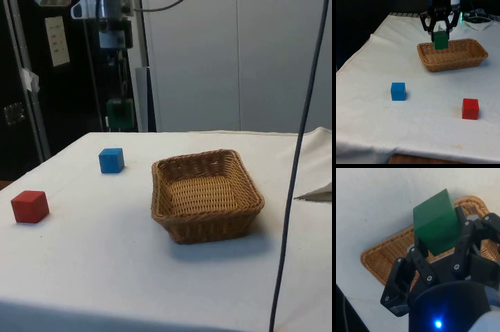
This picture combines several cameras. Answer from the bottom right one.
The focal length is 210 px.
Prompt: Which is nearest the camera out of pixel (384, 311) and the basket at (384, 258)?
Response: The basket at (384, 258)

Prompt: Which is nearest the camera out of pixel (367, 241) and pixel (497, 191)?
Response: Pixel (497, 191)

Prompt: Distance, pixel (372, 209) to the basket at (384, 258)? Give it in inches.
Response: 5.2 inches

